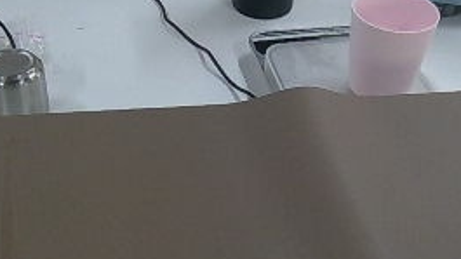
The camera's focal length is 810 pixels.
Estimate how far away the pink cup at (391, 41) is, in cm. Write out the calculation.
Physical size ~ 6.7 cm
Opposite edges: (350, 41), (430, 41)
Size in pixels = 430 - 350 = 80 px
Distance = focal length * physical size / size in pixels = 810 * 6.7 / 80 = 67.8 cm
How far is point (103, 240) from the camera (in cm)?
49.8
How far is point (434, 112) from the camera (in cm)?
61.6
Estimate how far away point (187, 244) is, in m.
0.50
